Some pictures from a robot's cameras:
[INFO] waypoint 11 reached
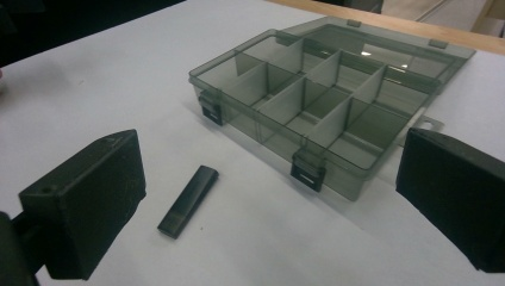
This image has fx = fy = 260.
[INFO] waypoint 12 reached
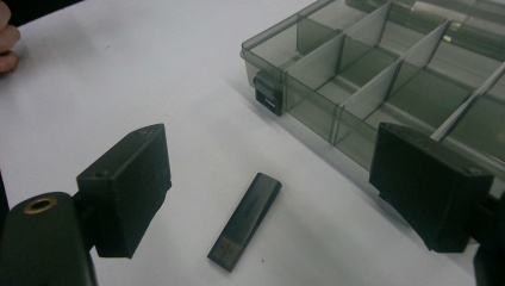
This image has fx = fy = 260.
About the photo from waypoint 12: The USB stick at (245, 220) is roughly 0.017 m across.
